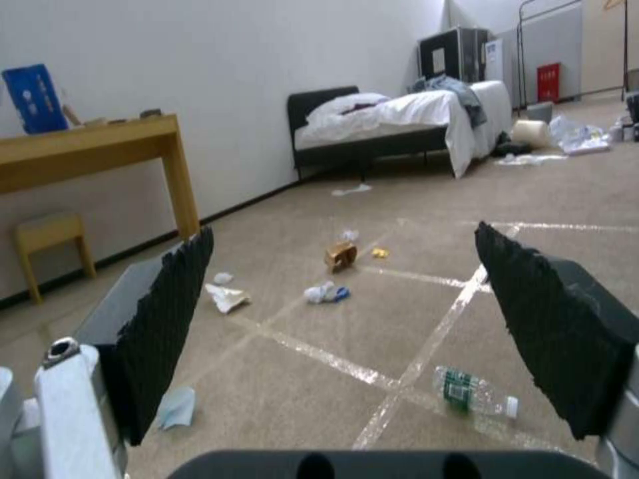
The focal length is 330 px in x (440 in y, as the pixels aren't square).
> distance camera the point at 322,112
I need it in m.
3.88 m
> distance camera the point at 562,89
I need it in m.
5.83 m
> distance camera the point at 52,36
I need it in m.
2.35 m
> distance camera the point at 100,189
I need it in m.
2.58 m
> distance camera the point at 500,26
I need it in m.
6.27 m
